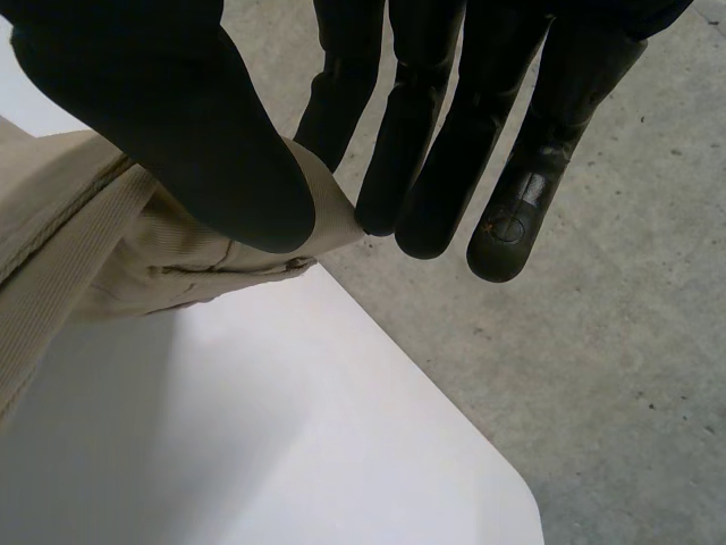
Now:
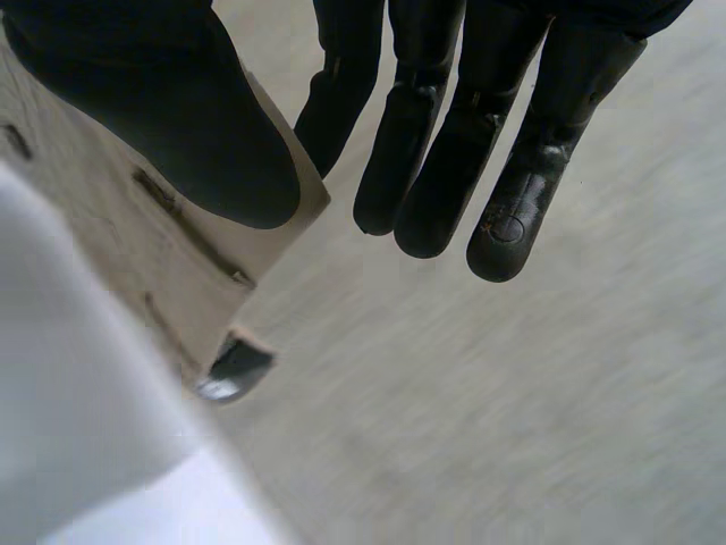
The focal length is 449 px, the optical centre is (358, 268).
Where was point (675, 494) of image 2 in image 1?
out of view
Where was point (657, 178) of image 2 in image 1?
out of view
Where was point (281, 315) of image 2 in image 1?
hidden
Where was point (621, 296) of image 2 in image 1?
out of view
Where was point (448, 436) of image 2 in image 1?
[591, 225]
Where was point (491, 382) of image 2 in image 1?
[639, 164]
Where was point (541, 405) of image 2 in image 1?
[700, 182]
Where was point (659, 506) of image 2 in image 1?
out of view
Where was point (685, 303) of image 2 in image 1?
out of view
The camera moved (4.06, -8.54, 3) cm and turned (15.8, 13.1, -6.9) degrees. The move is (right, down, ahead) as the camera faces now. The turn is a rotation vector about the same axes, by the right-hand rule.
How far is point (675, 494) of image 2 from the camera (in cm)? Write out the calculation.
In image 1: out of view, so can't triangulate
Depth by eye ~ 57.9 cm
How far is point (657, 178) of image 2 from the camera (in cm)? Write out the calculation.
In image 1: out of view, so can't triangulate
Depth by eye ~ 62.4 cm
